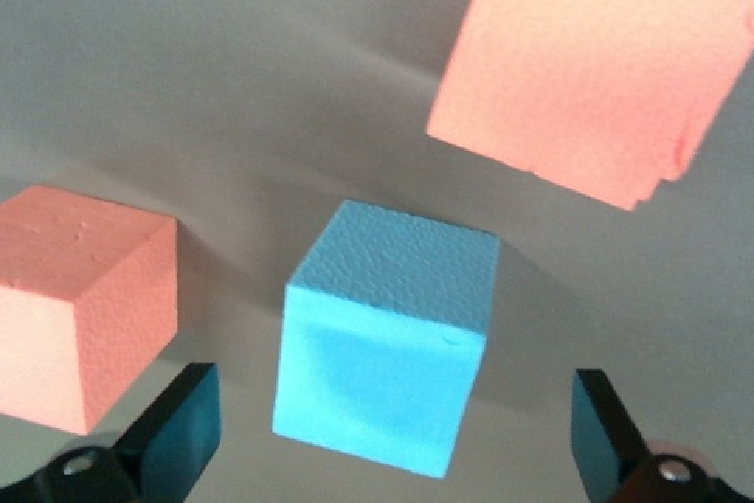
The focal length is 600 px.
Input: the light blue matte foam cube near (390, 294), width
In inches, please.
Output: 2.3 inches
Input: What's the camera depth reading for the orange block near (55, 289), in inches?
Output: 7.6 inches
